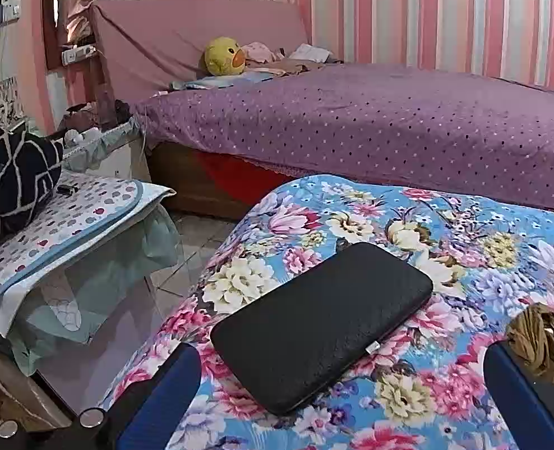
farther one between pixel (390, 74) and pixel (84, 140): pixel (390, 74)
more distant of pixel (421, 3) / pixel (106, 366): pixel (421, 3)
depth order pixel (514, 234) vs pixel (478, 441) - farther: pixel (514, 234)
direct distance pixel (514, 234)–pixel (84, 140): 124.7 cm
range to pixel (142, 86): 138.3 cm
